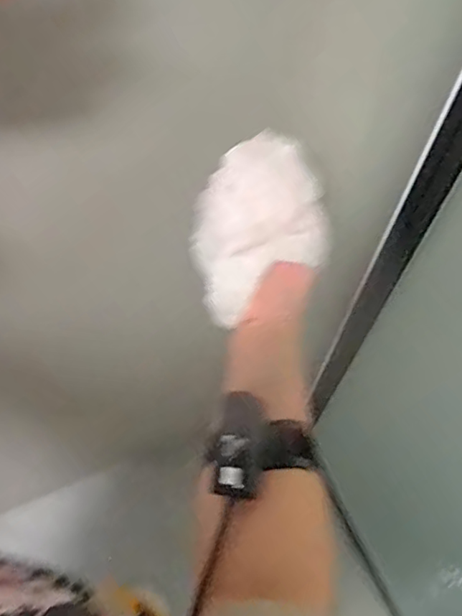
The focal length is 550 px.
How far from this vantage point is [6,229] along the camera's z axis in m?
0.60

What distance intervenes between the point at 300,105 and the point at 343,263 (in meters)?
0.28

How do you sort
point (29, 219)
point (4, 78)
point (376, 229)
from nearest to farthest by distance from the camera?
point (4, 78)
point (29, 219)
point (376, 229)

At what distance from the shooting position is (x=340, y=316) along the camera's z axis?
3.072 ft

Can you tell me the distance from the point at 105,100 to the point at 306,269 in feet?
0.86

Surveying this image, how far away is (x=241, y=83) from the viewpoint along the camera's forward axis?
563 mm

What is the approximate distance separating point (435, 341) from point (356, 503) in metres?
0.50

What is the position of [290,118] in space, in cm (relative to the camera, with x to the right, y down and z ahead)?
(6.7, -21.3, 60.2)

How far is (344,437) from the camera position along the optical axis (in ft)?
5.45

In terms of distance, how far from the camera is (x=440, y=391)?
4.947 ft

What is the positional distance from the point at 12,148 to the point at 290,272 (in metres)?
0.30

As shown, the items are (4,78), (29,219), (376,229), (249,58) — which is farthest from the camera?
(376,229)

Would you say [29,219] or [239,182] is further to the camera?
[29,219]

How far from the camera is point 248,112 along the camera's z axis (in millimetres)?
596

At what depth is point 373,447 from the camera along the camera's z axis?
1605 mm

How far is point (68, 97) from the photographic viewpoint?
52.2cm

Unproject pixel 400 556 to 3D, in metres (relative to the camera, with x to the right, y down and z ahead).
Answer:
(0.433, 0.619, 1.465)

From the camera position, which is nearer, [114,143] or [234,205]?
[234,205]

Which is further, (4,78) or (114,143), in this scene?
(114,143)

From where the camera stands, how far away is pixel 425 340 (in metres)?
1.57

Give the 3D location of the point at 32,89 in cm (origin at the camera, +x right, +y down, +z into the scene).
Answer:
(-18.3, -20.4, 49.7)

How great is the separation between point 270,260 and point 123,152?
0.735ft

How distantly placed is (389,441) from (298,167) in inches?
48.08
